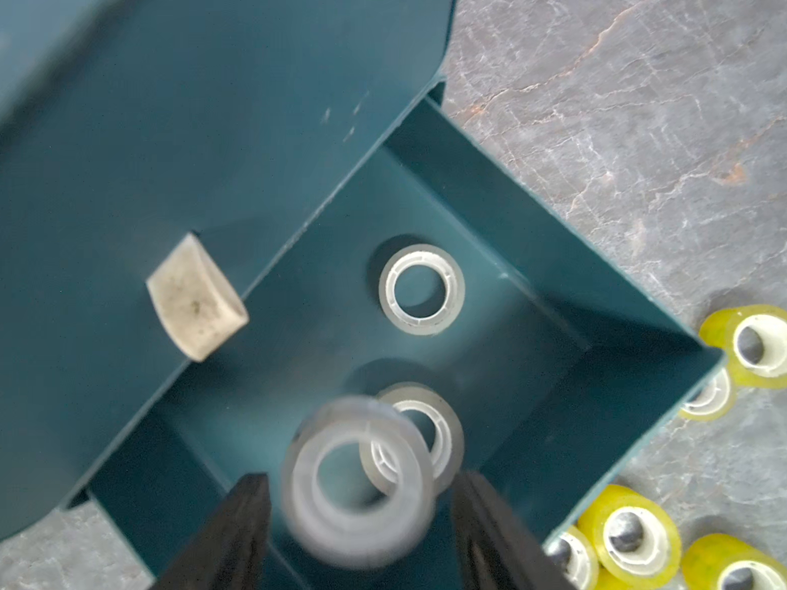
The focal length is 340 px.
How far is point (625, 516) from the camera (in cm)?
22.0
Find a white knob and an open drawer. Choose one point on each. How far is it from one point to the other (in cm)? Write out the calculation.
White knob: pixel (197, 299), depth ≈ 6.9 cm
Open drawer: pixel (548, 236), depth ≈ 12.9 cm
Difference in the image plane ≈ 10.7 cm
Depth difference = 12.9 − 6.9 = 6.0 cm
Total distance = √(difference in the image plane² + depth difference²) = √(10.7² + 6.0²) = 12.3 cm
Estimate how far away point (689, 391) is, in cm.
10.1
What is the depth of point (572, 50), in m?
0.265
